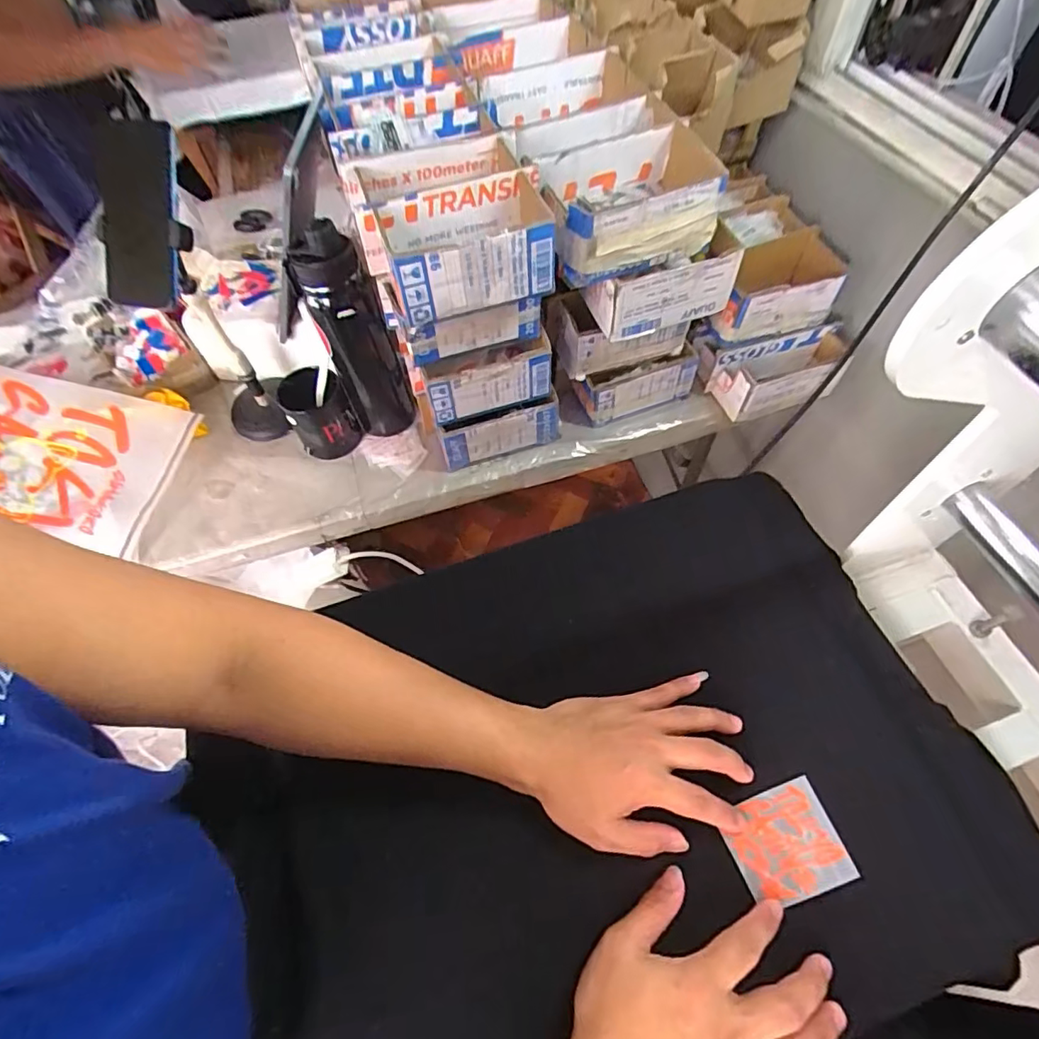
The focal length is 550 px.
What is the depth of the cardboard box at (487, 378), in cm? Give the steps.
Opposite edges: (427, 399), (551, 360)
True size ≈ 15.5 cm
Size in pixels = sqrt((551 - 427)^2 + (399 - 360)^2) = 130 px
Distance = focal length * true size / size in pixels = 550 * 15.5 / 130 = 65.6 cm
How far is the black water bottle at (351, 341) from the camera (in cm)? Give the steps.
Opposite edges: (305, 229), (406, 429)
True size ≈ 27.1 cm
Size in pixels = sqrt((406 - 305)^2 + (429 - 229)^2) = 224 px
Distance = focal length * true size / size in pixels = 550 * 27.1 / 224 = 66.5 cm
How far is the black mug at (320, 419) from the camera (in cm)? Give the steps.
Opposite edges: (299, 369), (343, 457)
True size ≈ 13.0 cm
Size in pixels = sqrt((343 - 299)^2 + (457 - 369)^2) = 98 px
Distance = focal length * true size / size in pixels = 550 * 13.0 / 98 = 73.0 cm
